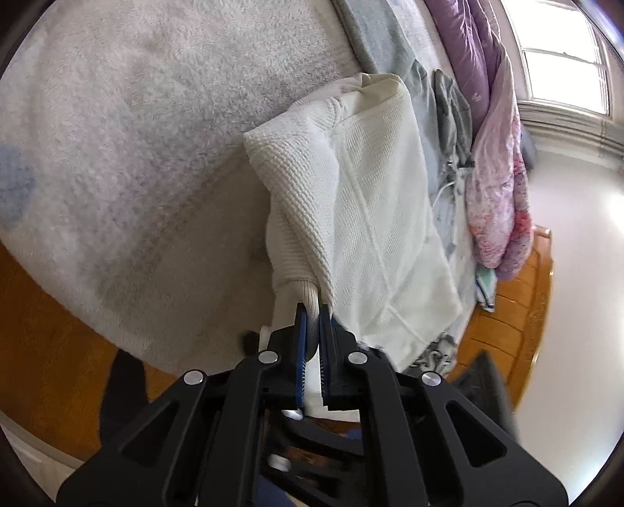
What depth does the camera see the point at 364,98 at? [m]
Around 0.175 metres.
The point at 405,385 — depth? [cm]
Roughly 6.8 centimetres.
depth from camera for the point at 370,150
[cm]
Roughly 18.6 centimetres.
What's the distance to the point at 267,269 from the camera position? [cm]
I'd estimate 20.1 centimetres.
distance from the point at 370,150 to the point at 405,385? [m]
It comes to 0.178 metres.
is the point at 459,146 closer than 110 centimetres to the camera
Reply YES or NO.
YES.
